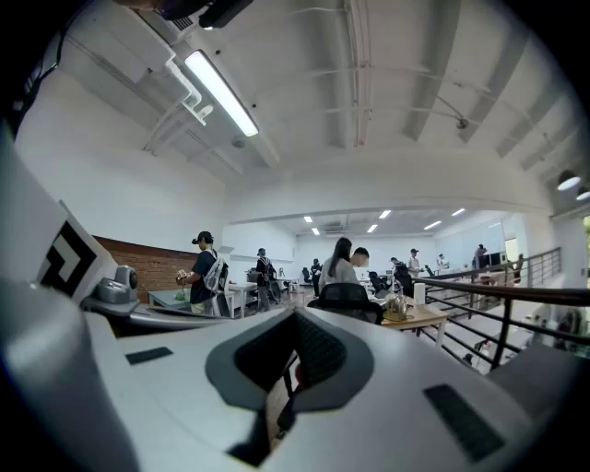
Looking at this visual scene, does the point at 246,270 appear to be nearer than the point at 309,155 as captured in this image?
No

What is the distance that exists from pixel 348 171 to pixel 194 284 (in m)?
2.774

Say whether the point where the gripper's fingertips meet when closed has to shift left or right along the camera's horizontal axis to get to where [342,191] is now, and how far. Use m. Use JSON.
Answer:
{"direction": "right", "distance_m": 0.772}

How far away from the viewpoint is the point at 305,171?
238.7 centimetres

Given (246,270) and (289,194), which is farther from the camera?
(246,270)

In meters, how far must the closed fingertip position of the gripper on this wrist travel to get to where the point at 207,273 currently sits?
1.595

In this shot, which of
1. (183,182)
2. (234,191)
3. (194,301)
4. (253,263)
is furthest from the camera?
(253,263)

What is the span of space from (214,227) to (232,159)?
1.394 m

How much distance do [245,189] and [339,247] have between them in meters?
2.262

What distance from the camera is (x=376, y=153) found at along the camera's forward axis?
2075 mm

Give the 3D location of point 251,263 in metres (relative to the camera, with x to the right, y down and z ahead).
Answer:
(-1.246, 0.706, 3.781)

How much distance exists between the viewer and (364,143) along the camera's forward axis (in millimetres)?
2038

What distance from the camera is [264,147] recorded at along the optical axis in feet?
6.621

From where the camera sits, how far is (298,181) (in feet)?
7.846

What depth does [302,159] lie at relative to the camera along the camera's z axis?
8.007 ft

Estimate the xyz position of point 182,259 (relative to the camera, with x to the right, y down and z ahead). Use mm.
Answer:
(-1951, 371, 2019)

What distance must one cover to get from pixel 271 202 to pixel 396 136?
8.937 ft

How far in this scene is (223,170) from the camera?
2.473 m

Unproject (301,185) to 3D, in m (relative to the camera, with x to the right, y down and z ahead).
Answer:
(0.111, -0.919, 2.354)

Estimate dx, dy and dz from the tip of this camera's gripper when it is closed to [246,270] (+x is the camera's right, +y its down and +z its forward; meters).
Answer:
(-1.309, 0.821, 3.473)

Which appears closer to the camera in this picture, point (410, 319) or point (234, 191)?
point (410, 319)

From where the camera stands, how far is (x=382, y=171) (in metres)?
2.011

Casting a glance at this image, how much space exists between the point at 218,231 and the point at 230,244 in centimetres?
40.5

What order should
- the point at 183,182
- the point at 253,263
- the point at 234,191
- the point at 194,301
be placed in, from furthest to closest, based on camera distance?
1. the point at 253,263
2. the point at 234,191
3. the point at 183,182
4. the point at 194,301

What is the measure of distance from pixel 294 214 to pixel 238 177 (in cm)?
159.8

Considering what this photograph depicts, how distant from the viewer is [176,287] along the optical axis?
1846mm

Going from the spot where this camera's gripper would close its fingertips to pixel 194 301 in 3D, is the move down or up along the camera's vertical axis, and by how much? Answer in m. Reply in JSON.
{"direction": "down", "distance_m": 0.680}
